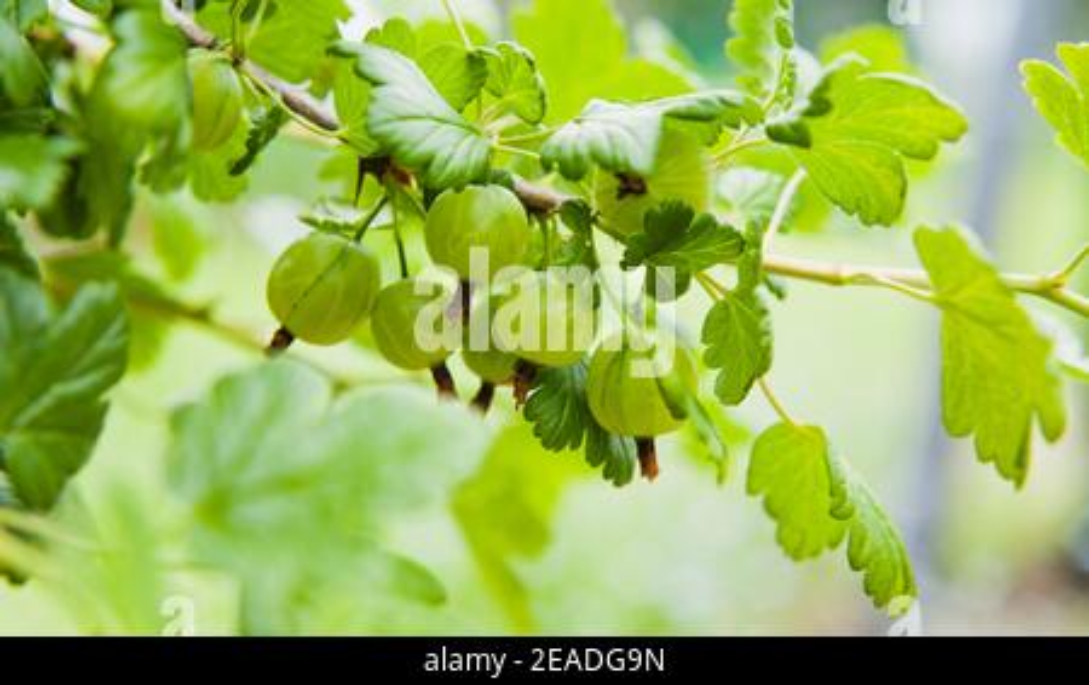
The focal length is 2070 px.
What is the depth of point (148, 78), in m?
0.27
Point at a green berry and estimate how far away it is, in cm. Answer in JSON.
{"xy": [323, 286], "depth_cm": 31.7}
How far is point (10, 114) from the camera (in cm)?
29.2
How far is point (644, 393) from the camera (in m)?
0.30
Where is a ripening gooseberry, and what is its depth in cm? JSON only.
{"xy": [657, 187], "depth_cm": 31.1}
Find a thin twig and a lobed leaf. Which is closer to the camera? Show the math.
Thin twig: at (782, 206), depth ~ 36.0 cm
Lobed leaf: at (988, 357), depth ~ 30.6 cm
Depths: 30.6 < 36.0
Answer: lobed leaf
